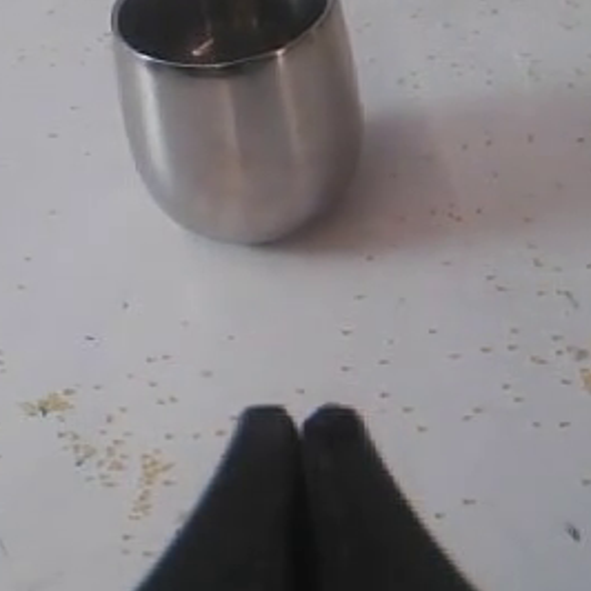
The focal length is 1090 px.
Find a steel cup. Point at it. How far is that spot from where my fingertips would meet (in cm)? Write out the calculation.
Where the fingertips would meet: at (298, 487), depth ~ 12.0 cm
Steel cup: at (238, 89), depth ~ 30.5 cm
Ahead = object depth - fingertip depth = 30.5 - 12.0 = 18.5 cm
Right of the fingertips ~ -1.4 cm
Down from the fingertips ~ -6.1 cm
Total distance = sqrt(ahead**2 + right**2 + down**2) = sqrt(18.5**2 + (-1.4)**2 + (-6.1)**2) = 19.5 cm
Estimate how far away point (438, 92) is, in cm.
40.3
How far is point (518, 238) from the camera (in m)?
0.34
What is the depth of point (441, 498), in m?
0.28
